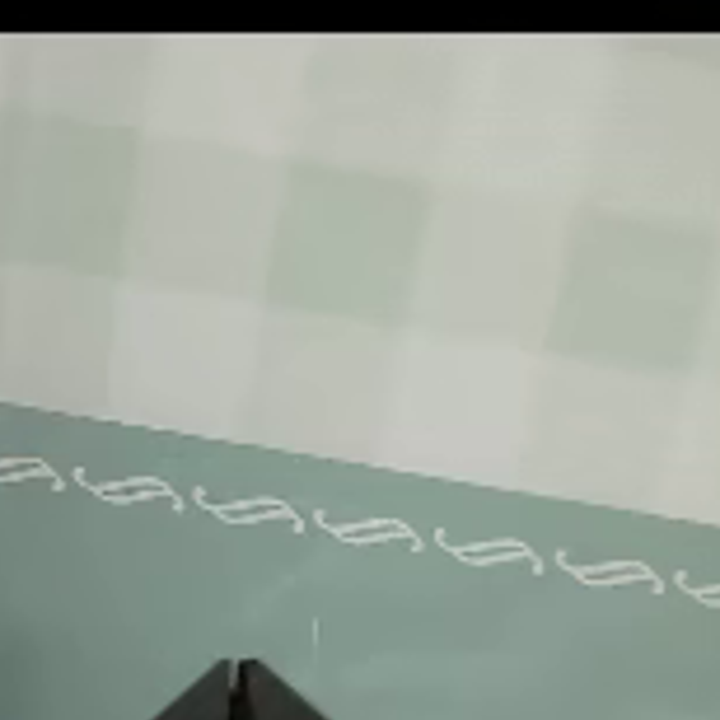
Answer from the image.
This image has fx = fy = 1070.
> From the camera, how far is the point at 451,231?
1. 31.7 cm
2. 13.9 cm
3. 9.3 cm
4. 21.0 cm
1
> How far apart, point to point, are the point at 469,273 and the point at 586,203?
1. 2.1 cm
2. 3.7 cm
2
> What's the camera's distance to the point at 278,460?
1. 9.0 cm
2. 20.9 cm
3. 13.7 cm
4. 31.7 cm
4
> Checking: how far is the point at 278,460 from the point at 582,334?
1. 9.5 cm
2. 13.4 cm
1
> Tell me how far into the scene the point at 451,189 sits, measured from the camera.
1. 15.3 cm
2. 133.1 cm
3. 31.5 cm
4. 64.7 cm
3
